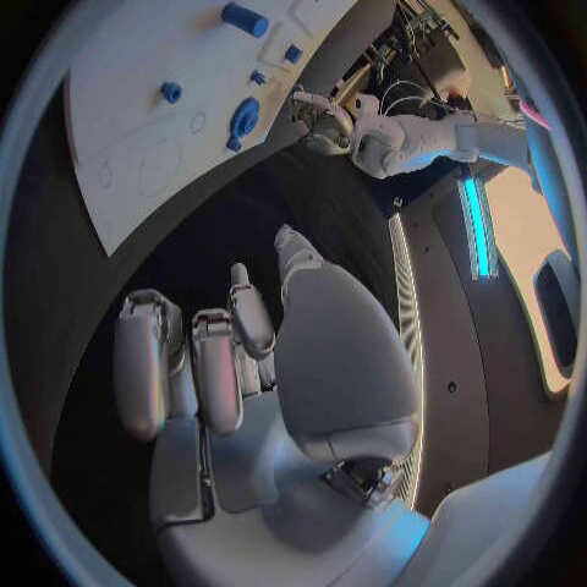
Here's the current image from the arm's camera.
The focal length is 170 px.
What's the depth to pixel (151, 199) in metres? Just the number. 0.15
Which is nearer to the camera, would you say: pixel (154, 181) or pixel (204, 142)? pixel (154, 181)
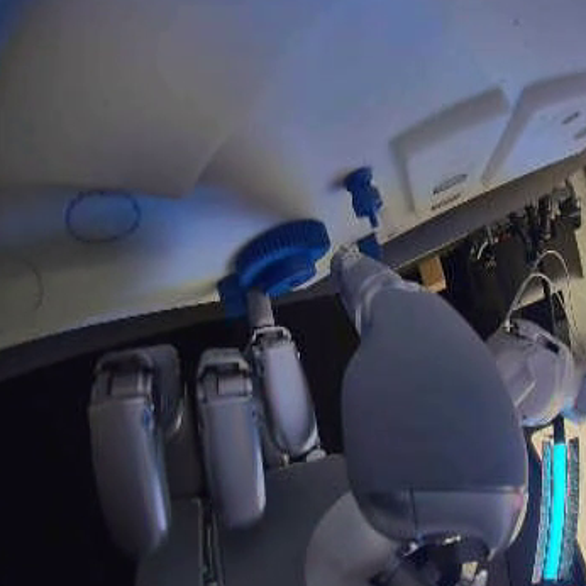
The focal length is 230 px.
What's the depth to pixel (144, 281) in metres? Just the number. 0.10
